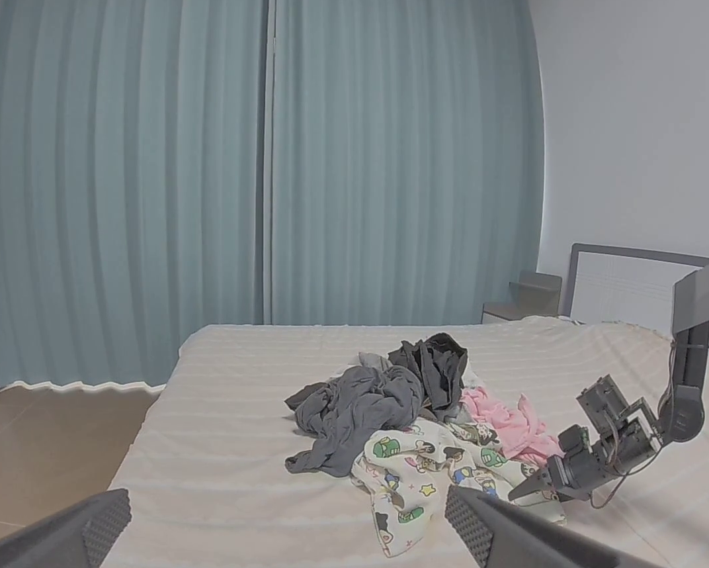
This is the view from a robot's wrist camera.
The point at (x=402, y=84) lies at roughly 175 centimetres from the camera.
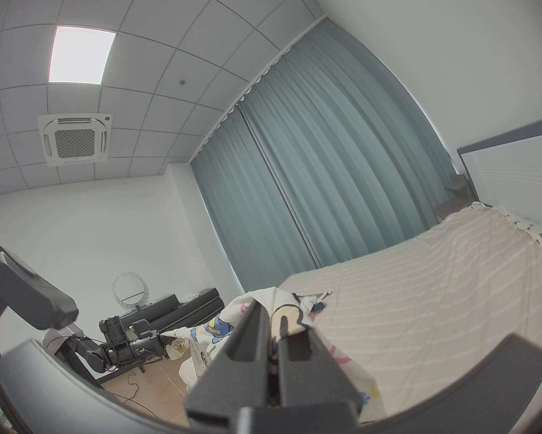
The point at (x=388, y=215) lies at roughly 151 centimetres from the camera.
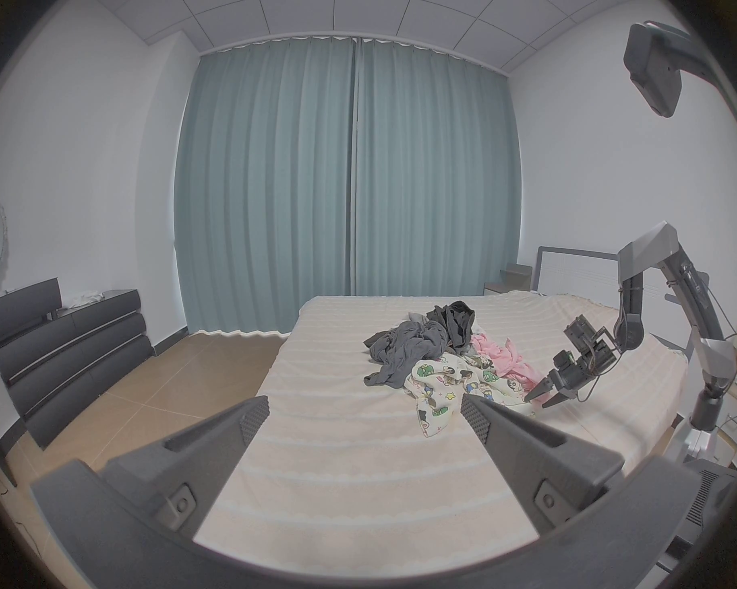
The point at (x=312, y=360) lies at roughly 65 centimetres from the camera.
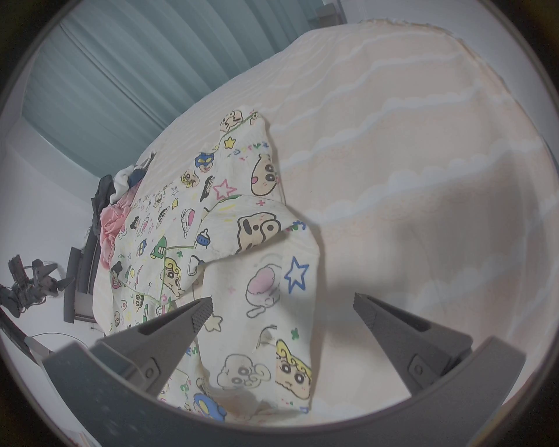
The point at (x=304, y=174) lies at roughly 15 centimetres from the camera.
